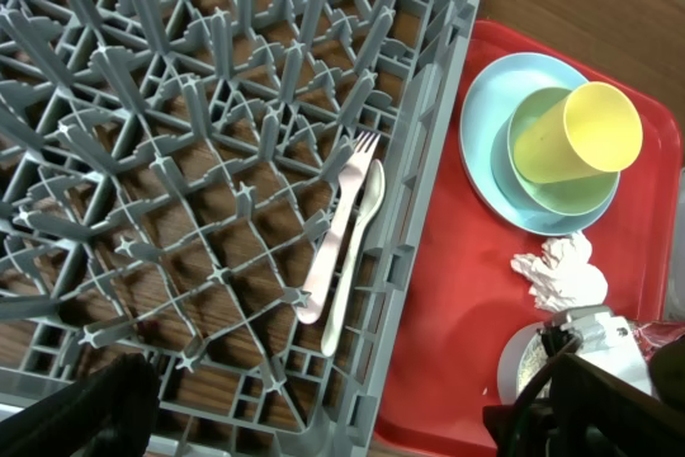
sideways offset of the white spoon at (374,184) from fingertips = Right: 1.6 cm.
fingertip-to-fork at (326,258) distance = 22.1 cm.
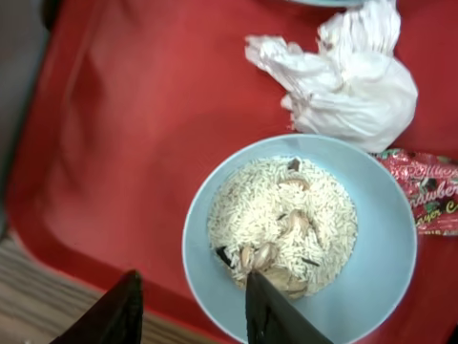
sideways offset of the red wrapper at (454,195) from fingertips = Right: 15.5 cm.
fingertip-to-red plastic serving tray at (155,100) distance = 13.7 cm.
